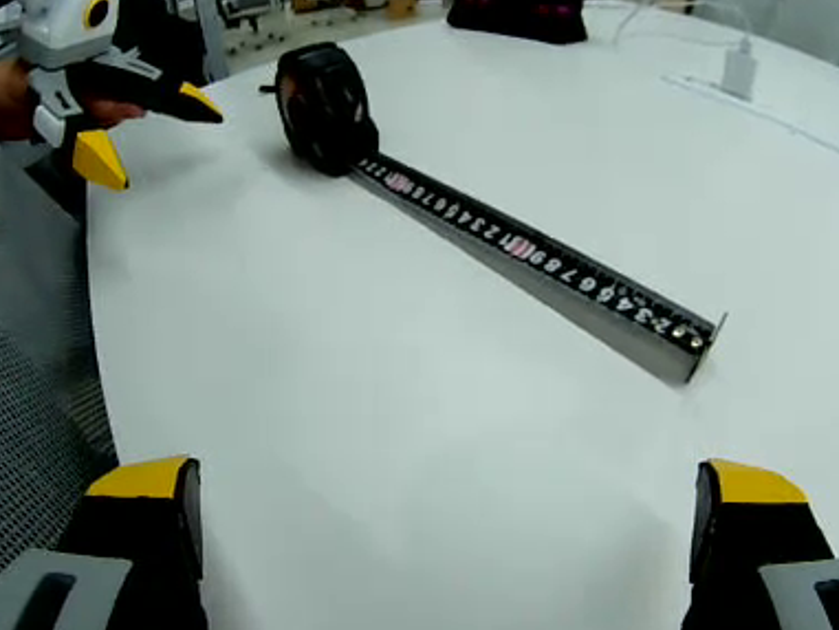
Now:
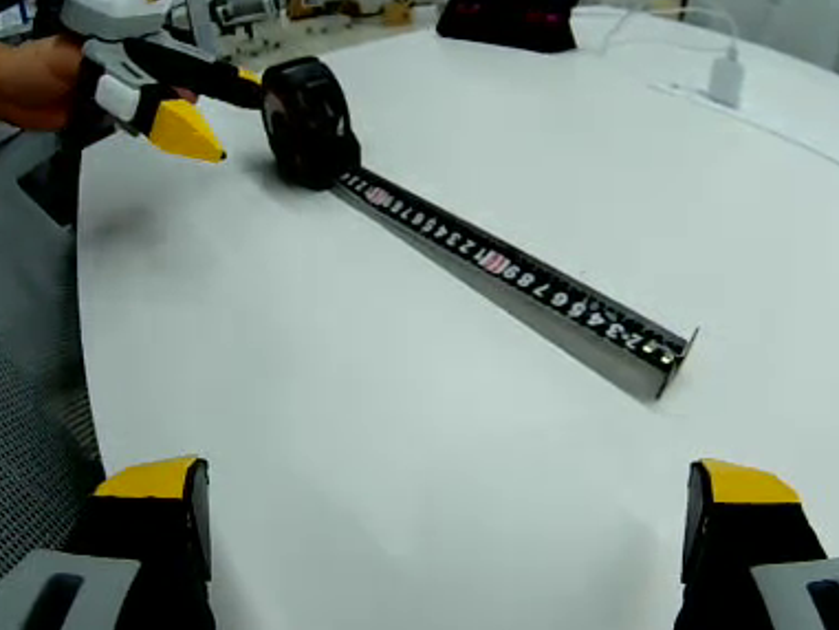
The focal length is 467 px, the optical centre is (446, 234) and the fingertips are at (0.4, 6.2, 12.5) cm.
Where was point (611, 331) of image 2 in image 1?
[639, 316]
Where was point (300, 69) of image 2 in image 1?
[318, 54]
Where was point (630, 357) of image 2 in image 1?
[660, 341]
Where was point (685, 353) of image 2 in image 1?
[714, 338]
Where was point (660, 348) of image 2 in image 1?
[688, 332]
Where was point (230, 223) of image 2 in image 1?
[244, 210]
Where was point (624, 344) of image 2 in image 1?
[653, 329]
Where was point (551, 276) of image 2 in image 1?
[579, 262]
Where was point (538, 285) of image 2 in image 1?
[565, 270]
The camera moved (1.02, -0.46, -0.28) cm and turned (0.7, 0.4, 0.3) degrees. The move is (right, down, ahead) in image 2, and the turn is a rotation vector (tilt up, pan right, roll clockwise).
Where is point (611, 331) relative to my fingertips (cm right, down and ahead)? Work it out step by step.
Match in image 1: (639, 316)
Lens distortion: too large to triangulate
Depth ≈ 18.2 cm
Right of the camera ≈ 6.8 cm
Down from the camera ≈ 4.0 cm
Offset = (right, down, depth) − fingertips = (6.8, 4.0, 18.2) − (0.4, 6.2, 12.5) = (6.4, -2.2, 5.7) cm
Would the fingertips close on that exact spot? no
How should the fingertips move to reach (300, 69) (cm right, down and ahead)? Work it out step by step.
Match in image 1: (318, 54)
Lens distortion: too large to triangulate
Depth ≈ 29.8 cm
Right of the camera ≈ -10.1 cm
Down from the camera ≈ -11.5 cm
Offset = (right, down, depth) − fingertips = (-10.1, -11.5, 29.8) − (0.4, 6.2, 12.5) = (-10.5, -17.7, 17.3) cm
Would the fingertips close on that exact spot? no
